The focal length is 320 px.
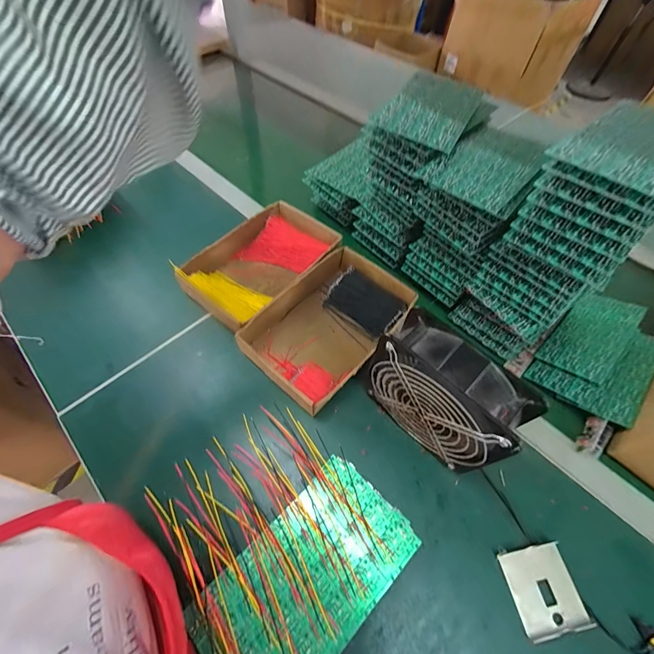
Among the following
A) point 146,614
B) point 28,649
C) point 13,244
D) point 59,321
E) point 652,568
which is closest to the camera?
point 28,649

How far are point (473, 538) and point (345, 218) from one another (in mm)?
514

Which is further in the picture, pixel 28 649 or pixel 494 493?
pixel 494 493

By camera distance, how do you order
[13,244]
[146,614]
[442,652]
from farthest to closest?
[442,652]
[146,614]
[13,244]

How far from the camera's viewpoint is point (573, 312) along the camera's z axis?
50.0cm

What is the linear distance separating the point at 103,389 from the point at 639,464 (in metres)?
0.667

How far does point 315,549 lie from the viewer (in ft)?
0.947

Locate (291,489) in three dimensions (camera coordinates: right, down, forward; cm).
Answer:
(-3.5, 16.1, 31.4)

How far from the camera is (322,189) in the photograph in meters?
0.570

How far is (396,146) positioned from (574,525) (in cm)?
49.4

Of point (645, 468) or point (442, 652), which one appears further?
point (645, 468)

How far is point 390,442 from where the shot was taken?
1.291 ft

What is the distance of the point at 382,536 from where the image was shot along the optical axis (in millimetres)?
293

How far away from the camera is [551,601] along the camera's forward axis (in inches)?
12.38

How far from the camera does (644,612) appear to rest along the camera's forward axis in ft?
1.027

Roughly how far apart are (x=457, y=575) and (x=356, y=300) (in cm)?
34.7

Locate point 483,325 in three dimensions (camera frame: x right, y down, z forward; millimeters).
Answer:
(232, -1, 471)

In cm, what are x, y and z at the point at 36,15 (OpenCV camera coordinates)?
(-13.7, -14.7, 15.0)

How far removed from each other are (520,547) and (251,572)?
27.7 cm

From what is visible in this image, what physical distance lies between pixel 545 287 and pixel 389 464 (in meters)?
0.278

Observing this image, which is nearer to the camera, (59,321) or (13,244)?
(13,244)

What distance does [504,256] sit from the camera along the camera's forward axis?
391 mm

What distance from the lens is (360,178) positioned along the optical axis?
1.840ft
